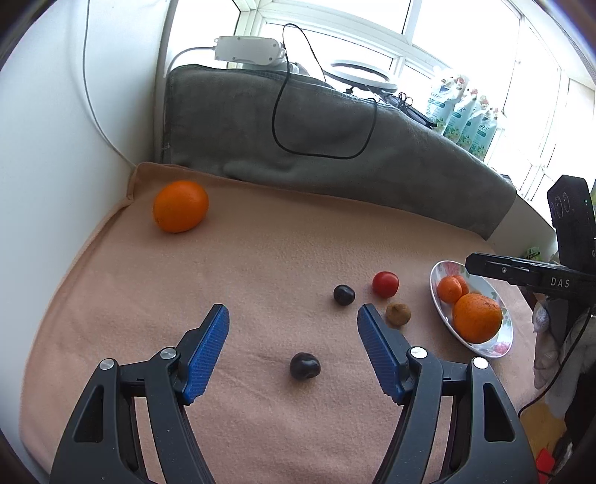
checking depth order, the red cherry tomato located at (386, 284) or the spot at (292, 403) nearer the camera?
the spot at (292, 403)
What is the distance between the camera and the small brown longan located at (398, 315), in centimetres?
around 22 centimetres
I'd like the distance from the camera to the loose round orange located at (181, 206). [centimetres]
around 25 centimetres
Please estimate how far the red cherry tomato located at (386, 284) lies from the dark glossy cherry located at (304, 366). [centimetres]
around 14 centimetres
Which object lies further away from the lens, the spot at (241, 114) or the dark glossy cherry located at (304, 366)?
the spot at (241, 114)
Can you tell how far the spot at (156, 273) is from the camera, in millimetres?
around 212 millimetres
